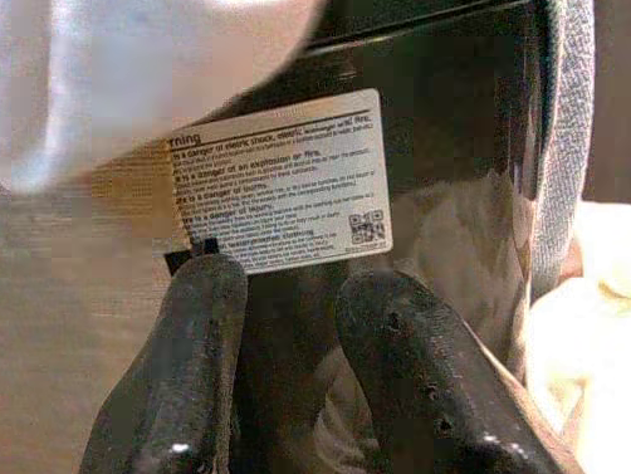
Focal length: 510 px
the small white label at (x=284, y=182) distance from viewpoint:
132 millimetres.
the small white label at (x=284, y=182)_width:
55 millimetres.
